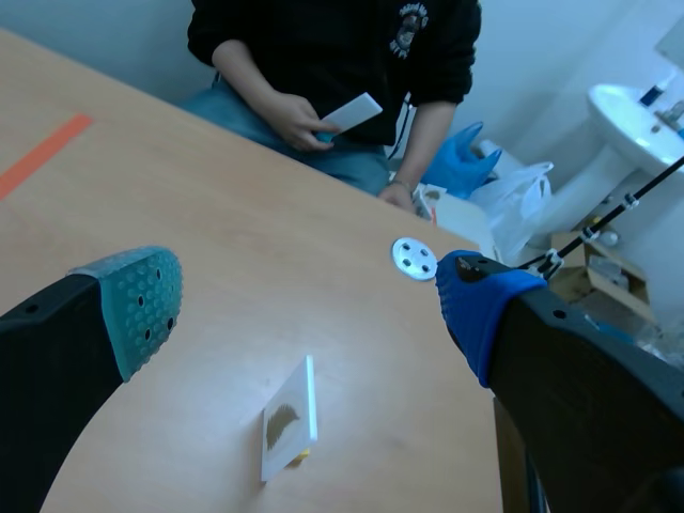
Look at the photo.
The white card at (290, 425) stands 10.5 centimeters high.
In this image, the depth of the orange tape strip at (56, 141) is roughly 47.4 centimeters.
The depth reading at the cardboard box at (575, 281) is 173.0 centimeters.
